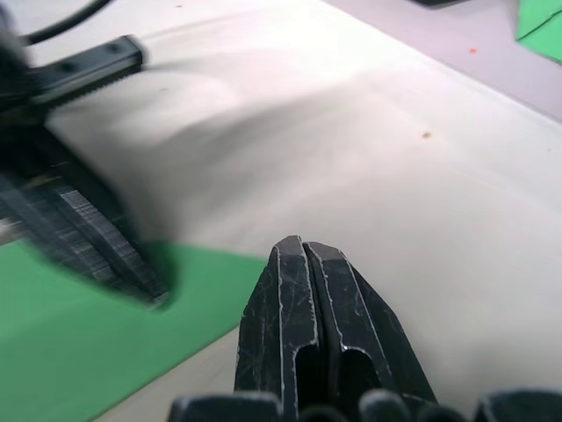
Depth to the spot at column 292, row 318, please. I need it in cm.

6.3 centimeters.

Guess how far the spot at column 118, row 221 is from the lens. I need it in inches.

Depth: 4.2 inches.

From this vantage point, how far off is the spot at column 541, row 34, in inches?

Estimated at 7.4 inches.

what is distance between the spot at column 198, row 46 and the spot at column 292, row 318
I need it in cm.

I'd say 19.3 centimeters.

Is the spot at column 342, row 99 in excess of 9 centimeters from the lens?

Yes.

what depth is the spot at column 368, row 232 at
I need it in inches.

About 4.7 inches from the camera.

